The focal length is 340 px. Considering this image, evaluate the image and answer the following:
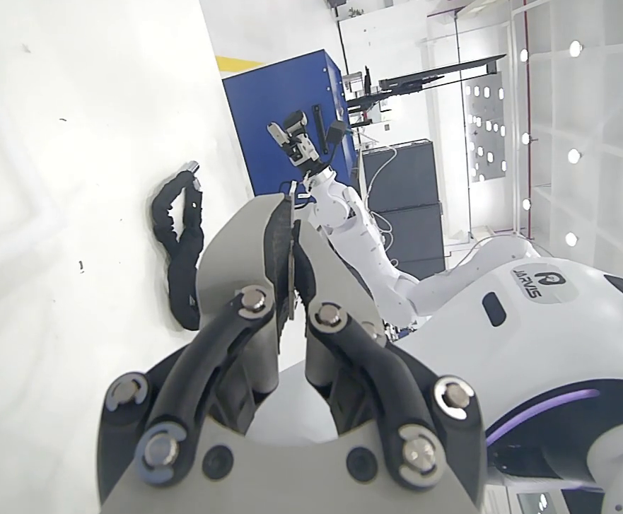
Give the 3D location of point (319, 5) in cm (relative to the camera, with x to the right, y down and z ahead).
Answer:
(17.5, -463.0, 575.4)

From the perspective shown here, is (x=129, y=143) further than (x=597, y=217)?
No

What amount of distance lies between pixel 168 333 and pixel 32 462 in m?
0.198

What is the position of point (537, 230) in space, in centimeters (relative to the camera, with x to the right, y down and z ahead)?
(451.6, -53.5, 685.4)

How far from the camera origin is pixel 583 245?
5.826m

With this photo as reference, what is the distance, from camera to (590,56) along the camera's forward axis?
4.743 m

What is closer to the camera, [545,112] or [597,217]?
[597,217]

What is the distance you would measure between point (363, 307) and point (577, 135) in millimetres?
7118

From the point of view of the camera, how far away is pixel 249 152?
3.167 feet

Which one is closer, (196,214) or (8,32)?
(8,32)

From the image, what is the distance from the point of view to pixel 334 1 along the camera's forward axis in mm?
6010

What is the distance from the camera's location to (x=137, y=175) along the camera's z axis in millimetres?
407

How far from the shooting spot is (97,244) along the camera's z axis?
0.337 meters

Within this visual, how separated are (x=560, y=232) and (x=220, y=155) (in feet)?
24.291

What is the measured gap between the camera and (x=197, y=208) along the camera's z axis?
51.6 cm

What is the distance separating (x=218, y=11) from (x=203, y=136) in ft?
7.409

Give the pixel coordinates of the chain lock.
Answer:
(175, 241)

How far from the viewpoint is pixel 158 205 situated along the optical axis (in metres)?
0.423
